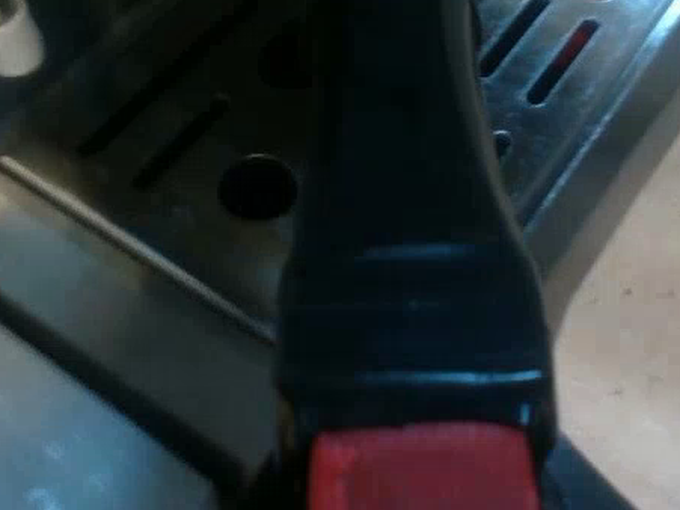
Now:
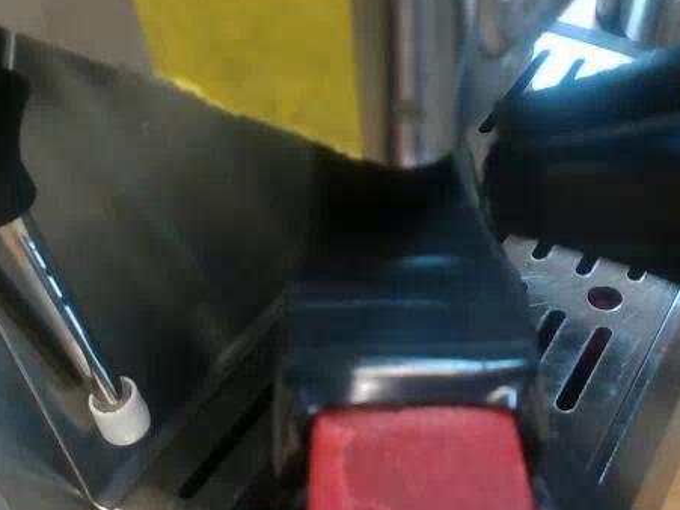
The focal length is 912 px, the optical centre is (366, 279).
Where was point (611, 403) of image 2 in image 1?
[586, 102]
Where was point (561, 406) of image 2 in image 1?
[531, 100]
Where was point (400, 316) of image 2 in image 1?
moved
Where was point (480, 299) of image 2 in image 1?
moved
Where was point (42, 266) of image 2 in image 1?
out of view
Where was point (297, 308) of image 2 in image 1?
moved
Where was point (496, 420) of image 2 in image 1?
moved
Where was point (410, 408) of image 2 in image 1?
moved
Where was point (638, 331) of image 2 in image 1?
[630, 27]
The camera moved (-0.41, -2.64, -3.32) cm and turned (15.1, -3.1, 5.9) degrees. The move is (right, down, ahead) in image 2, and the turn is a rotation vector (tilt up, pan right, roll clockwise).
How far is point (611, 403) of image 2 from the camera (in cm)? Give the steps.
Match in image 1: (586, 102)
Lens distortion: small
With the camera's turn undone = (586, 102) rotated by (-15.1, 3.1, -5.9) degrees = (627, 319)
Parallax in y = 319 − 403 = -84 px
Pixels from centre = 319 − 279 = 40 px
Depth = (focal length × move down − pixels from centre × move ahead) / parallax = (912 × (-2.64) − 40 × (-3.32)) / (-84) = (-2407.68 − (-132.8)) / (-84) = -2274.88 / (-84) = 27.1 cm
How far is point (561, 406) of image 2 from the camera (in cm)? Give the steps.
Match in image 1: (531, 100)
Lens distortion: small
With the camera's turn undone = (531, 100) rotated by (-15.1, 3.1, -5.9) degrees = (572, 323)
Parallax in y = 323 − 406 = -83 px
Pixels from centre = 323 − 279 = 44 px
Depth = (focal length × move down − pixels from centre × move ahead) / parallax = (912 × (-2.64) − 44 × (-3.32)) / (-83) = (-2407.68 − (-146.08)) / (-83) = -2261.6 / (-83) = 27.2 cm
